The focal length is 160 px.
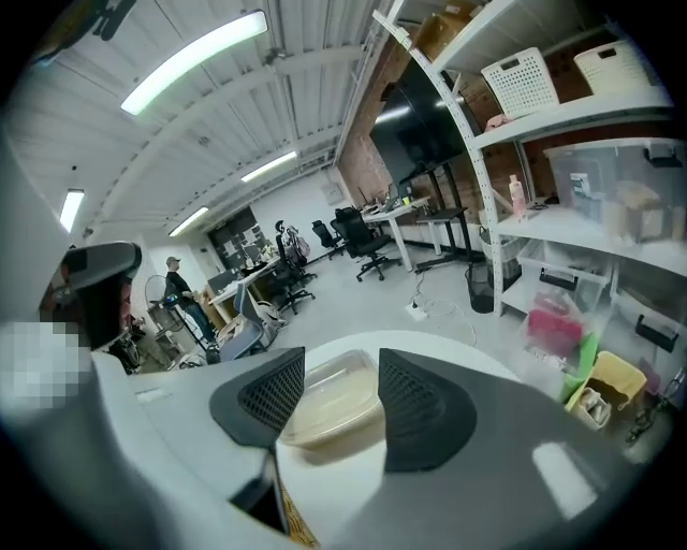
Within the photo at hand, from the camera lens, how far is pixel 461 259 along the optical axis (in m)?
1.395

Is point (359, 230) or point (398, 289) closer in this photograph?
point (398, 289)

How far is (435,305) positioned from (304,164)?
4423mm

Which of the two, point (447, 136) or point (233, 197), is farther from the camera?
point (233, 197)

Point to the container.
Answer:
(334,405)

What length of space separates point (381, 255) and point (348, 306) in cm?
124.8

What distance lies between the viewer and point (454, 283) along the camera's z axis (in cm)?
124.6

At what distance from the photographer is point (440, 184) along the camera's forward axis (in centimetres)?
144.2

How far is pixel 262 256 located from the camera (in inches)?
119.17

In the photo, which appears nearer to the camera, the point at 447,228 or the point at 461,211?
the point at 461,211

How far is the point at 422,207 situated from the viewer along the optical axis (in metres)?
1.669

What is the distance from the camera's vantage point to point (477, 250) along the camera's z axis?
1.365 meters

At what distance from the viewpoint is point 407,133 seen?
39.53 inches

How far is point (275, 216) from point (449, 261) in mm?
4195

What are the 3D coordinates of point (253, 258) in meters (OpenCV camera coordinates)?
(-1.723, -0.256, 2.990)

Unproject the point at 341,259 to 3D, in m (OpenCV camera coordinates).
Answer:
(0.010, -0.274, 3.723)

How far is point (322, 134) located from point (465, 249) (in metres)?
3.311

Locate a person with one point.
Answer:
(176,285)

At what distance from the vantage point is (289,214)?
4.207 meters
